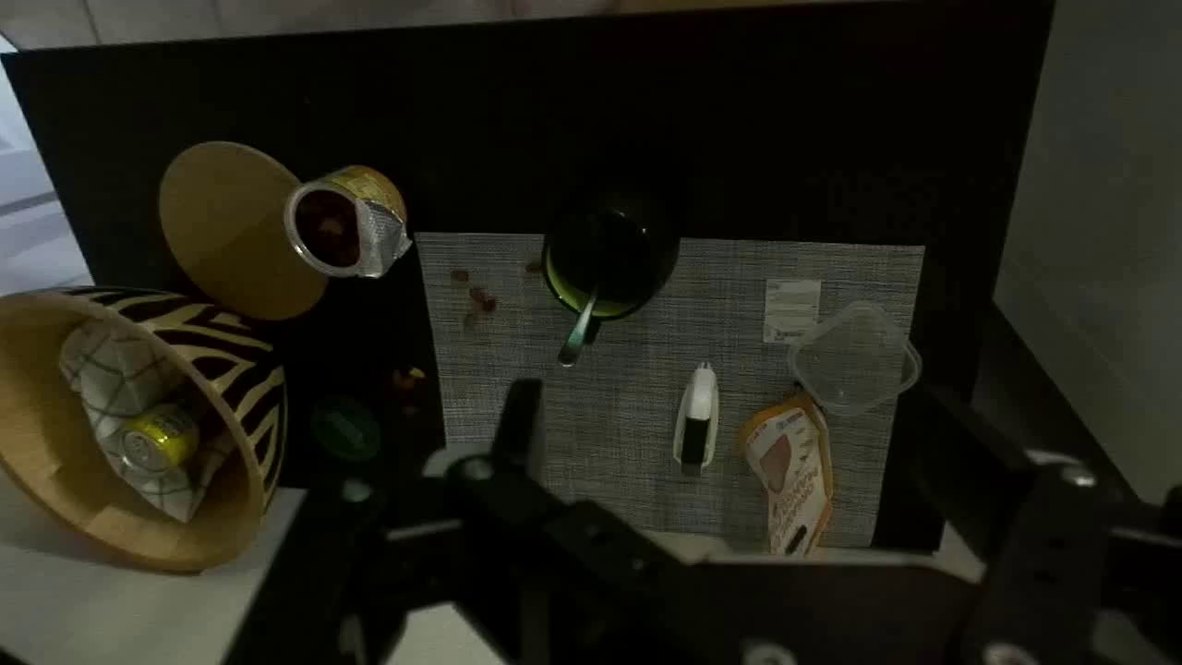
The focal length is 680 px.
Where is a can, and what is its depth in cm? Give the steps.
Location: (346, 209)
Edge pixels: (294, 249), (405, 205)
Size in the image = √((405 − 294)² + (249 − 205)²) = 119 px
True size ≈ 10.6 cm
Distance = focal length × true size ÷ size in the image = 680 × 10.6 ÷ 119 = 60.6 cm
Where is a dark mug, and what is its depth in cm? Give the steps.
Location: (613, 238)
Edge pixels: (560, 215), (637, 309)
Size in the image = √((637 − 560)² + (309 − 215)²) = 122 px
True size ≈ 9.1 cm
Distance = focal length × true size ÷ size in the image = 680 × 9.1 ÷ 122 = 50.7 cm
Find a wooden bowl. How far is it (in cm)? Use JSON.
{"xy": [51, 455], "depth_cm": 70.7}
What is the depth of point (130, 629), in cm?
65.5
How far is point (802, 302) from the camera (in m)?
0.585
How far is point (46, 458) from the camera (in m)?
0.705
